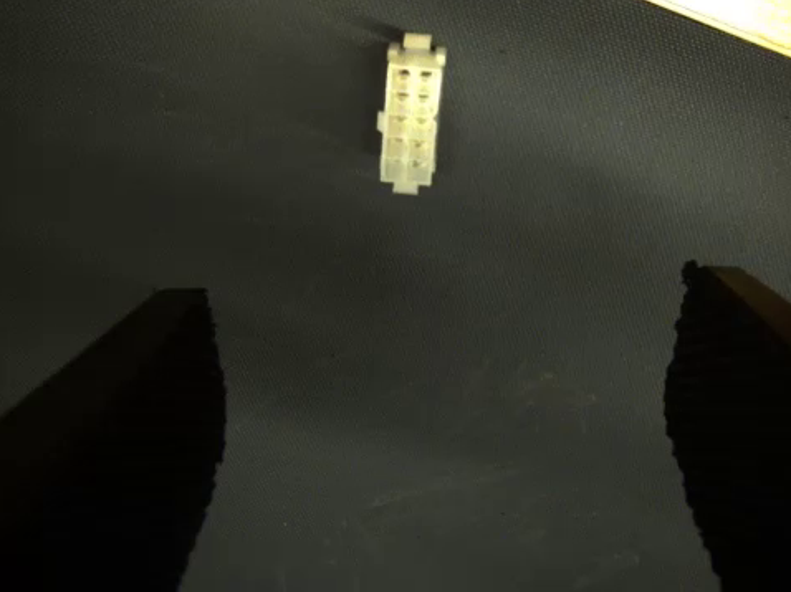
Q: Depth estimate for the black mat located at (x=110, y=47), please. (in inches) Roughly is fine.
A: Around 7 in.
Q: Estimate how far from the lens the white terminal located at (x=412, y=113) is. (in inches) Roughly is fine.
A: The camera is 7 in from the white terminal located at (x=412, y=113).
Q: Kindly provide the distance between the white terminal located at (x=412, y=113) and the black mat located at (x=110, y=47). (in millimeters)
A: Approximately 56 mm.
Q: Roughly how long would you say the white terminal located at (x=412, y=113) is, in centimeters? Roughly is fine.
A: It's 3 cm long.
